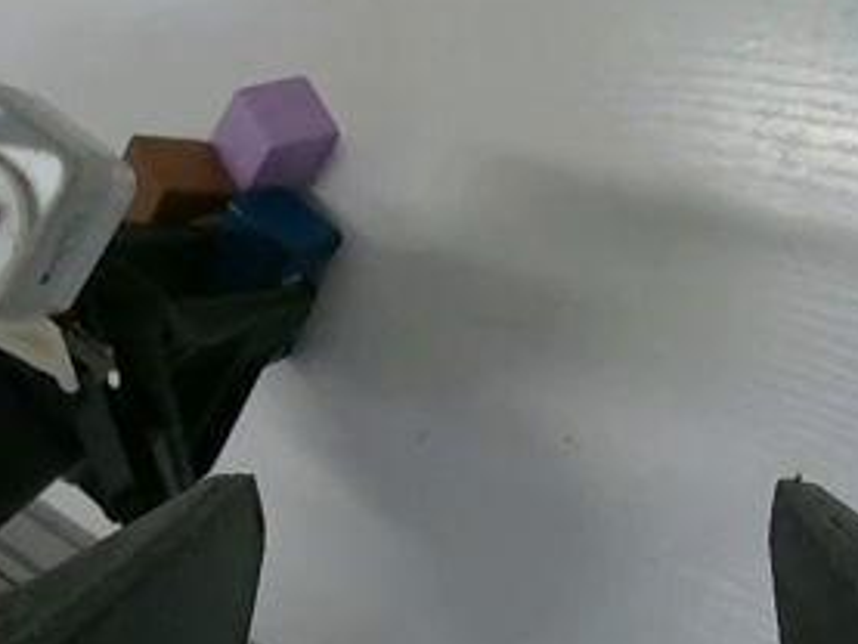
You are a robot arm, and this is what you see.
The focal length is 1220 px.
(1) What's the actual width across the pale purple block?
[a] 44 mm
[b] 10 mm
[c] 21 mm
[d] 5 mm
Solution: a
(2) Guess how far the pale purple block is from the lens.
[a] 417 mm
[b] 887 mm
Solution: a
